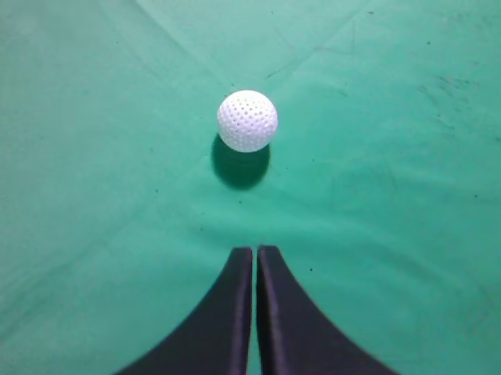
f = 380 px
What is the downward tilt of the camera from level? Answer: 76°
